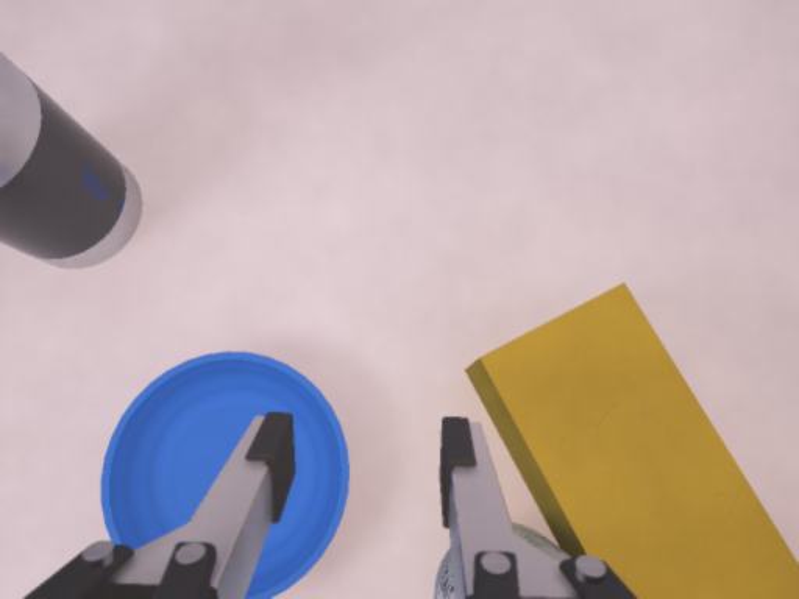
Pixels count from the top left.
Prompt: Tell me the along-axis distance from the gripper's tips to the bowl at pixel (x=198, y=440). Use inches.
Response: Still 2.6 in.

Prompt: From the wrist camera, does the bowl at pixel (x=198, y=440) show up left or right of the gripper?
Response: Hmm, left.

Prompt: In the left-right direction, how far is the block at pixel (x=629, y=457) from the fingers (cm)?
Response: I'd say 8.0 cm to the right.

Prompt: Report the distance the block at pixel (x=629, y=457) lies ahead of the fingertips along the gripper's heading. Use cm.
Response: That'd be 3.3 cm.

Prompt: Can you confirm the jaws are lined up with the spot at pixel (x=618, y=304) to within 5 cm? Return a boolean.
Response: False

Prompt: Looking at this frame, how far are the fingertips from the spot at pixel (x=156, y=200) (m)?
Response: Around 0.164 m to the spot at pixel (x=156, y=200).

